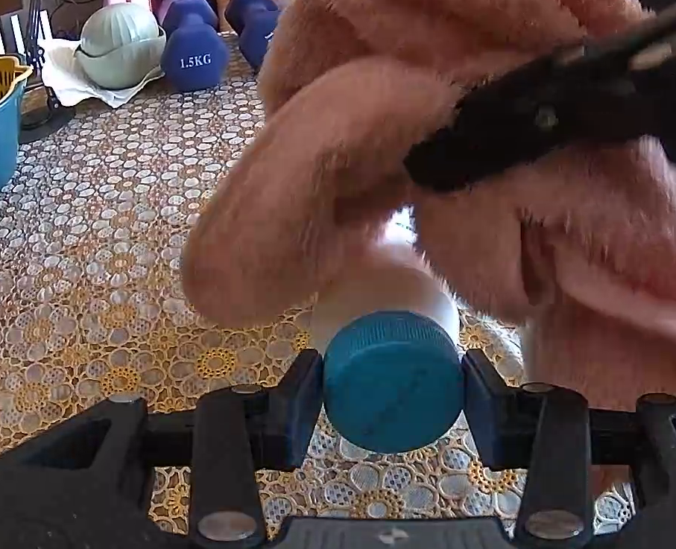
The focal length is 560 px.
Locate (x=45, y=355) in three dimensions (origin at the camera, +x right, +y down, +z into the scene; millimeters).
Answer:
(-155, 45, 265)

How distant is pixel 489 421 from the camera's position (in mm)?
98

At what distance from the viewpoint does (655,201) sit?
0.334 feet

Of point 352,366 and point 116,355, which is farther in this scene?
point 116,355

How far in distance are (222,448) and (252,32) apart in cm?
49.0

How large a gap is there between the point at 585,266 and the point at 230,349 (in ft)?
0.628

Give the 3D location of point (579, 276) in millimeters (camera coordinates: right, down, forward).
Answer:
(52, 1, 113)

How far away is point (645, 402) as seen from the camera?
87mm

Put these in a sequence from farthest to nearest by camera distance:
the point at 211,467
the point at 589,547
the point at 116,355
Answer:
the point at 116,355
the point at 211,467
the point at 589,547

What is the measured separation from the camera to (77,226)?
0.347 m

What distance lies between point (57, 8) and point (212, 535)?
2.105 m

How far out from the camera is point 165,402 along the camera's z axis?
244 millimetres

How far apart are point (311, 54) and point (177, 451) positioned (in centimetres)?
9.7

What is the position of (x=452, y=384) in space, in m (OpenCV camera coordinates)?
(0.026, 0.025, 0.124)

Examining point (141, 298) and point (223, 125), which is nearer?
point (141, 298)

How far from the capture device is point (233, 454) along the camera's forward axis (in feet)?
0.269

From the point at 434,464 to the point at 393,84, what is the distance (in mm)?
156

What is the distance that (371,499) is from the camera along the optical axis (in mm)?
206

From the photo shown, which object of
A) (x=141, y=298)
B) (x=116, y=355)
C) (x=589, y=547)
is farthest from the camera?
(x=141, y=298)

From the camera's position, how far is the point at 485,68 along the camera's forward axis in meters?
0.117

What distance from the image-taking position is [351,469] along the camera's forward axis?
0.712 feet

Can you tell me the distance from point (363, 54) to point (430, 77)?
19 mm

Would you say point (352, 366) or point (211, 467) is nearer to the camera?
point (211, 467)
